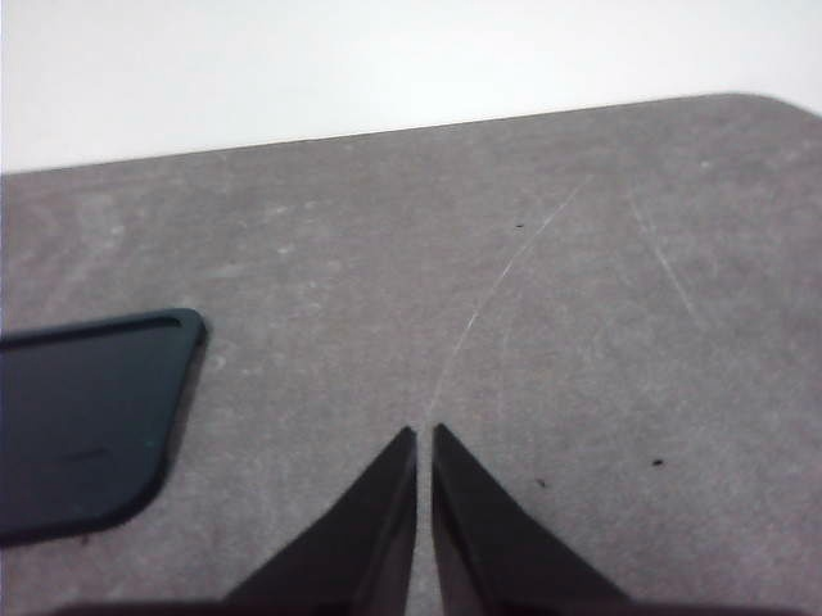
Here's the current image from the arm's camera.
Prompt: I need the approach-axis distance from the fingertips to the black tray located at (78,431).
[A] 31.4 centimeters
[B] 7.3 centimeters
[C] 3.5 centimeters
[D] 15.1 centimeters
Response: D

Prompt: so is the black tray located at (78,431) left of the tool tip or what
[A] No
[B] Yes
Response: B

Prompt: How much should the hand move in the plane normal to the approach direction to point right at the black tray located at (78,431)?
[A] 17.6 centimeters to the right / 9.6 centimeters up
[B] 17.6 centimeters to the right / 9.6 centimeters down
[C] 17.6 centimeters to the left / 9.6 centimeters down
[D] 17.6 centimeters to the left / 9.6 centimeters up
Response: C

